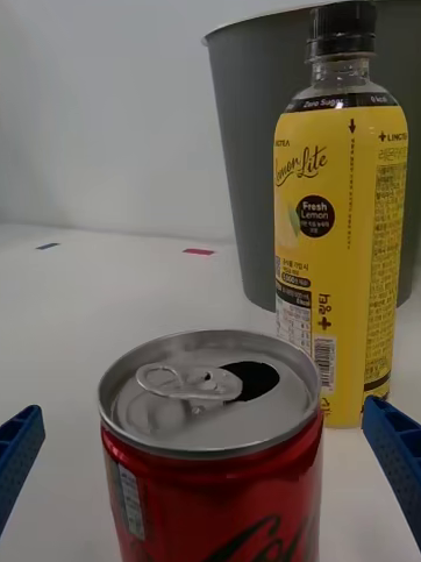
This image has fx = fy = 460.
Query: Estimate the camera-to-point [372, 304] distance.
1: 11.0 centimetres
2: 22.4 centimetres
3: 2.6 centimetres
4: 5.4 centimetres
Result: 2
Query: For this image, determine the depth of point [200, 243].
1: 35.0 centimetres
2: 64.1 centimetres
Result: 2
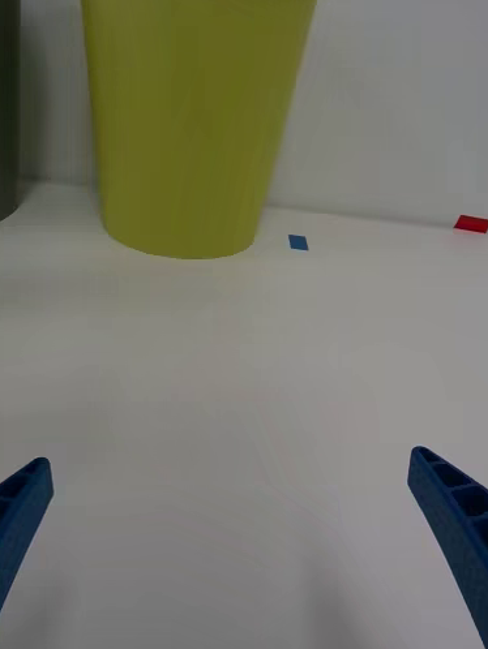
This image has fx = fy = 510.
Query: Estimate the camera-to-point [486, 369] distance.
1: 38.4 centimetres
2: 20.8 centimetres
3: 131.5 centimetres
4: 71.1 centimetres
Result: 1
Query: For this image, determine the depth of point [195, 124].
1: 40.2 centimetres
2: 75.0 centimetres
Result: 1
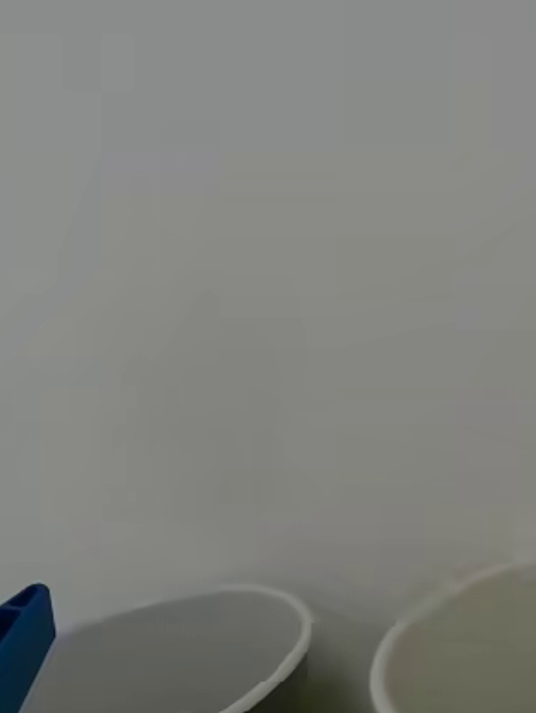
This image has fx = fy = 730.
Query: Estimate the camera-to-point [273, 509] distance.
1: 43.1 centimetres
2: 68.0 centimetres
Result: 1
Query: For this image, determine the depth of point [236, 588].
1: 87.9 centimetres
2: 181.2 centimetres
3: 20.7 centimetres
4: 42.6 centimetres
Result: 4
